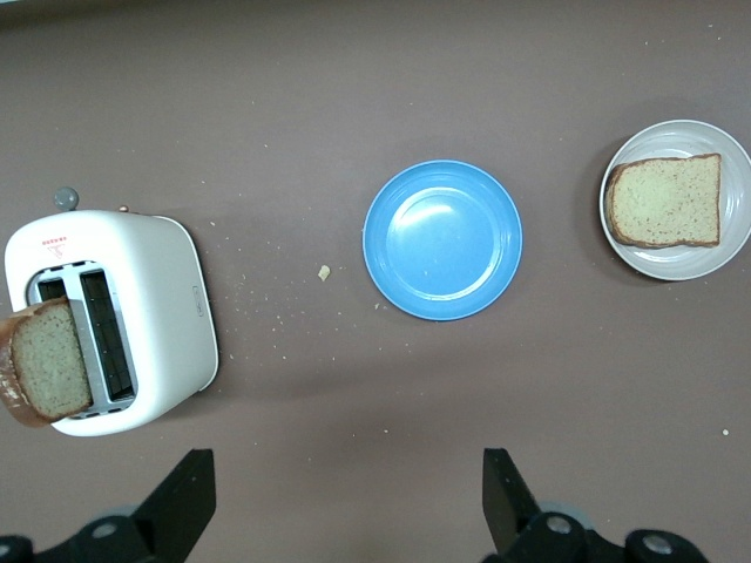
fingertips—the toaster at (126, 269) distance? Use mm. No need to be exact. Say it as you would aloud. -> Three hundred sixty-five millimetres
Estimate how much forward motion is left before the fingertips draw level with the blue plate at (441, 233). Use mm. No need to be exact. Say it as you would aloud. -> Four hundred twenty-seven millimetres
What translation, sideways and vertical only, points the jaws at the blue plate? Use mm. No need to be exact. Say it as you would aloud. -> Right by eighty-nine millimetres / up by ninety-two millimetres
